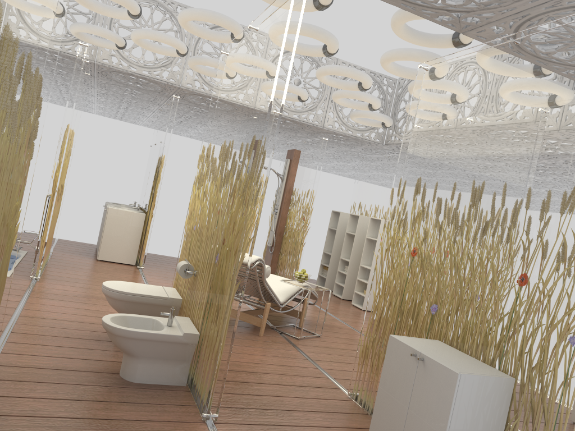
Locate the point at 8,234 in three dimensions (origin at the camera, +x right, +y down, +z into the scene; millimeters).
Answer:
(-1324, 89, 2360)

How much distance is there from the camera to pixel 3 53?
1.48m

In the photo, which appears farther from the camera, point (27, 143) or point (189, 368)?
point (189, 368)

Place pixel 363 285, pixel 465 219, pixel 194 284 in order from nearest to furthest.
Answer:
pixel 465 219 < pixel 194 284 < pixel 363 285

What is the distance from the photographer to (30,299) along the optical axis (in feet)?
15.1

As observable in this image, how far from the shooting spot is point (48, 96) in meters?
2.82

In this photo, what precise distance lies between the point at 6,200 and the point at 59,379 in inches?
57.3

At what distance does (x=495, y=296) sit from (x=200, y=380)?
1816 millimetres

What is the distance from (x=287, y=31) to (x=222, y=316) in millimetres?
1701

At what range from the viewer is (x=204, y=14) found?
16.3ft

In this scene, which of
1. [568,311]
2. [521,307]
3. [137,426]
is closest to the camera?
[568,311]

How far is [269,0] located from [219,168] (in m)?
1.58

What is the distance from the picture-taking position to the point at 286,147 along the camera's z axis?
32.0 ft

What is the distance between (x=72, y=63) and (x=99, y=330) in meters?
5.02

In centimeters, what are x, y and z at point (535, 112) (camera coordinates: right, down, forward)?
(133, -55, 268)

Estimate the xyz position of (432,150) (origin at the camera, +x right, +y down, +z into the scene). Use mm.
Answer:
(1002, -448, 3436)

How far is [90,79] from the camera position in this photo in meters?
8.53

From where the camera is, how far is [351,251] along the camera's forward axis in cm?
846

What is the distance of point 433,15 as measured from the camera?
3.35 metres

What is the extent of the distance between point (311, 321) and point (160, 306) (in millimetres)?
2725

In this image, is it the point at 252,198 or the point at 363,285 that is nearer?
the point at 252,198

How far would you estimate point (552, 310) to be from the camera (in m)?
2.36

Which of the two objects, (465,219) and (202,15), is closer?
(465,219)
